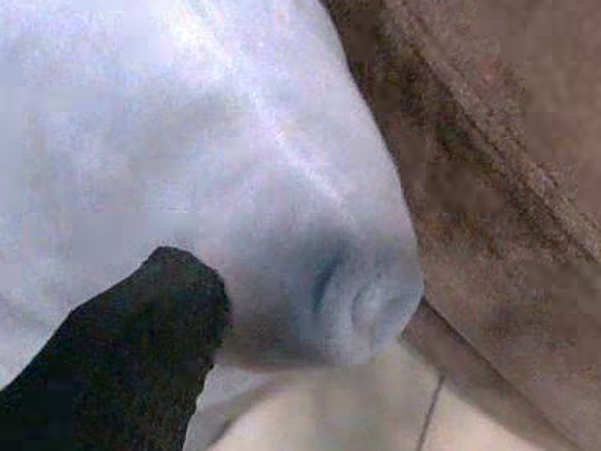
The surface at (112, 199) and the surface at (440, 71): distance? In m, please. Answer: About 0.085 m, straight-line.
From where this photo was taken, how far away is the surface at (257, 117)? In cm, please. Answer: It's 10.9 cm away.
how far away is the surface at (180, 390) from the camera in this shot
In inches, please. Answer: About 3.5 in from the camera.
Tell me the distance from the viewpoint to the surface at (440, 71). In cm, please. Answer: The camera is 15.4 cm from the surface at (440, 71).
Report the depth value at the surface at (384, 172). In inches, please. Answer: Looks like 4.7 in.
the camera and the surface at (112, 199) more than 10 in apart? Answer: No
